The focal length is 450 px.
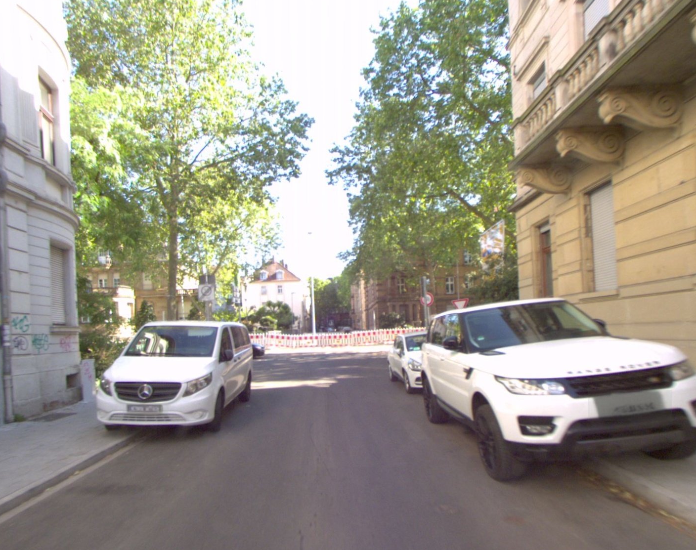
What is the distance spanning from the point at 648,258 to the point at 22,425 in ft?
37.1

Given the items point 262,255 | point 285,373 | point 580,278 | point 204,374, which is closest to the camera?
point 204,374

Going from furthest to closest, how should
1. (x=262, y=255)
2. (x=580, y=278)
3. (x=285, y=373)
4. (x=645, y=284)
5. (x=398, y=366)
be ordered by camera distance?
(x=262, y=255), (x=285, y=373), (x=398, y=366), (x=580, y=278), (x=645, y=284)

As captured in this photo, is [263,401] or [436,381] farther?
[263,401]

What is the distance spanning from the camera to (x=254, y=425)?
8069 mm

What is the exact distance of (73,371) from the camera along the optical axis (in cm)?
980

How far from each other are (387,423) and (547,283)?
6747 millimetres

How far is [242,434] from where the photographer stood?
24.0ft

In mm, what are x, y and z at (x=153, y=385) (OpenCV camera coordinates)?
(-2922, 1659, 6448)

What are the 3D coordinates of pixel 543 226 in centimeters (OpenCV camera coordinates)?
(493, -115, 1195)

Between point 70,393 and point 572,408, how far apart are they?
33.5ft

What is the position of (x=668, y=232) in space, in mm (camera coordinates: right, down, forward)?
(4810, -595, 7184)

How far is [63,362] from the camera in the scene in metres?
9.42

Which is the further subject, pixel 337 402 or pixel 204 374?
pixel 337 402

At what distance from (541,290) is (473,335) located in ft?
25.0

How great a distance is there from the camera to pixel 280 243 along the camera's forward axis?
4576 cm

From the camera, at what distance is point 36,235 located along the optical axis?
9.14m

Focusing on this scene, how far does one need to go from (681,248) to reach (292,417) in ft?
22.9

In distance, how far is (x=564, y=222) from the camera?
33.8 feet

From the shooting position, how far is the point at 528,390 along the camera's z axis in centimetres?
405

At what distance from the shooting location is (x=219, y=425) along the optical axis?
26.9 ft

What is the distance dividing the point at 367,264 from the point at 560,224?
36.6m
